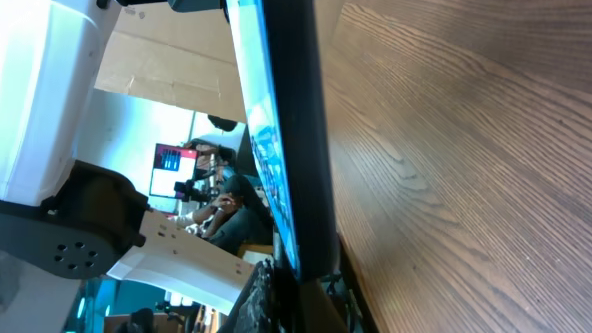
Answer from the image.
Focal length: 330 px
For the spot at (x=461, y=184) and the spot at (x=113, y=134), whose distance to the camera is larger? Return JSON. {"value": "spot at (x=113, y=134)"}
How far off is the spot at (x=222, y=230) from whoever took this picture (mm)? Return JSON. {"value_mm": 1765}
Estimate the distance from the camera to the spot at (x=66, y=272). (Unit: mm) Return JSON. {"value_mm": 352}
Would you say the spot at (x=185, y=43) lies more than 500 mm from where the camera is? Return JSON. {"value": true}
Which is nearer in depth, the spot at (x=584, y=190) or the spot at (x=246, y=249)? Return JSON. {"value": "spot at (x=584, y=190)"}
